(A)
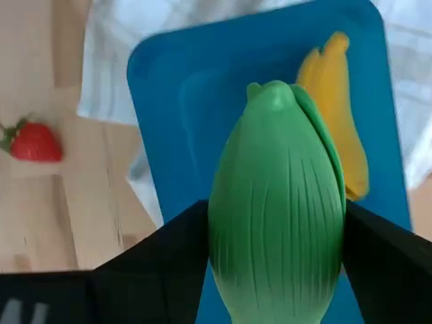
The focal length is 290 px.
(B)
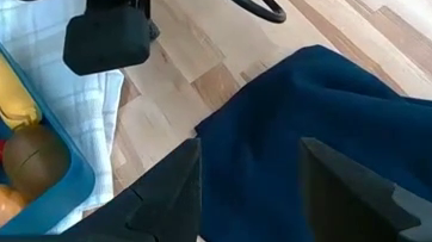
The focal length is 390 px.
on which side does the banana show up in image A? Right
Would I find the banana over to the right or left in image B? Left
